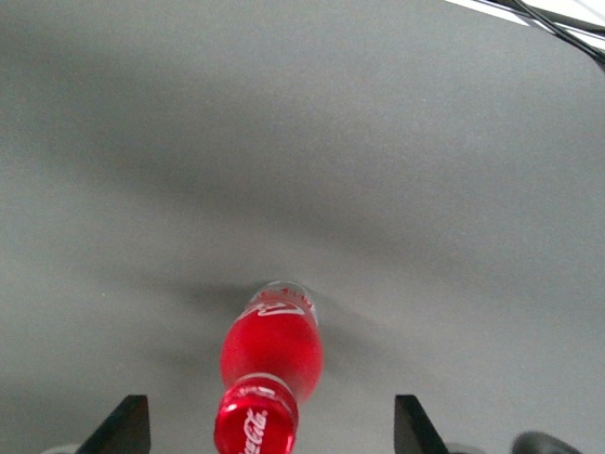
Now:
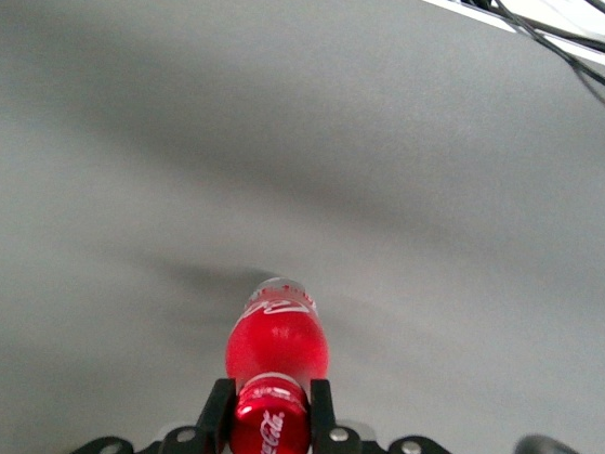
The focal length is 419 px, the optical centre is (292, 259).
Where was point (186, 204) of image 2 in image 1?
[147, 238]
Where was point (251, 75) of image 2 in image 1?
[220, 85]
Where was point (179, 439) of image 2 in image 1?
on the gripper
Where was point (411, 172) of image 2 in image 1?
[413, 193]
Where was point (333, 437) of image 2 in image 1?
on the gripper
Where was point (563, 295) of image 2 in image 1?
[602, 333]
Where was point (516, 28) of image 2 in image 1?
[530, 22]
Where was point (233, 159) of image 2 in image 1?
[201, 184]
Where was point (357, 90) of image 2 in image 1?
[345, 99]
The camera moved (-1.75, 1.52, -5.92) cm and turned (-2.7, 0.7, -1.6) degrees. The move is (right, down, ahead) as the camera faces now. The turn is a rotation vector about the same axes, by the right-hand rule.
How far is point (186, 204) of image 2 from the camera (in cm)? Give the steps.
In image 1: (147, 238)
Lens distortion: small
Without the rotation = (147, 238) rotated by (2.7, -0.7, 1.6) degrees = (142, 214)
Parallax in x = 142 − 186 = -44 px
Pixels from centre = 142 − 292 = -150 px
Depth = (focal length × move right − pixels from centre × move ahead) ÷ parallax = (419 × (-1.75) − (-150) × (-5.92)) ÷ (-44) = (-733.25 − 888) ÷ (-44) = -1621.25 ÷ (-44) = 36.8 cm
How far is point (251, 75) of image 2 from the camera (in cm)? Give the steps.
In image 1: (220, 85)
Lens distortion: small
Without the rotation = (220, 85) rotated by (2.7, -0.7, 1.6) degrees = (218, 59)
Parallax in x = 218 − 251 = -33 px
Pixels from centre = 218 − 292 = -74 px
Depth = (focal length × move right − pixels from centre × move ahead) ÷ parallax = (419 × (-1.75) − (-74) × (-5.92)) ÷ (-33) = (-733.25 − 438.08) ÷ (-33) = -1171.33 ÷ (-33) = 35.5 cm
